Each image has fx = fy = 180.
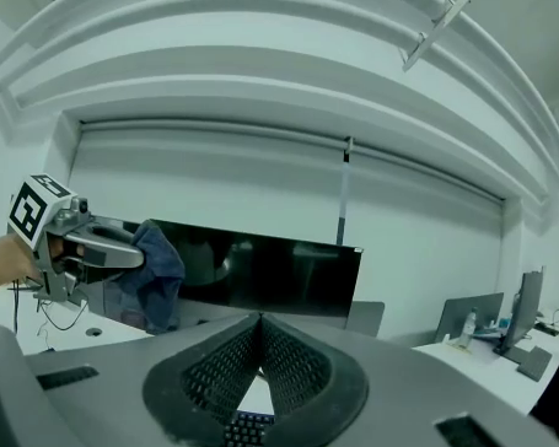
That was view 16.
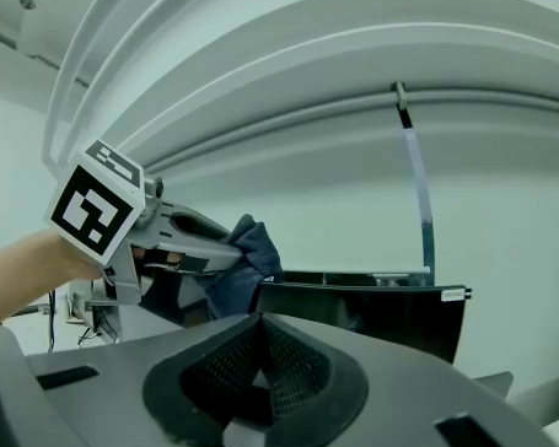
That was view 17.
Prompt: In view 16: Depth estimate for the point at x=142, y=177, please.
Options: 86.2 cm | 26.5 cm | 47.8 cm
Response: 86.2 cm

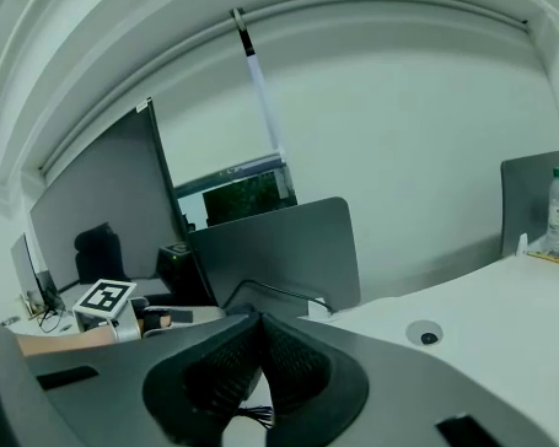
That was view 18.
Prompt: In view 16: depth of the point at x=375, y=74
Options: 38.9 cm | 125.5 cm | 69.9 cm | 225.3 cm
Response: 69.9 cm

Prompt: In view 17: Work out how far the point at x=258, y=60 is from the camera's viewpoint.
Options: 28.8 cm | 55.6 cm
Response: 55.6 cm

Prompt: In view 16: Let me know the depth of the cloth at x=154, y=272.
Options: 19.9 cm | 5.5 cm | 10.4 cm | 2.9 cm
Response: 19.9 cm

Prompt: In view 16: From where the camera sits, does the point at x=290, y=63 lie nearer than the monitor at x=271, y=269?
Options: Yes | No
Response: No

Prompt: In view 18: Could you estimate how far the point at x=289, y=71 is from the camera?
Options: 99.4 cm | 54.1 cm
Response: 54.1 cm

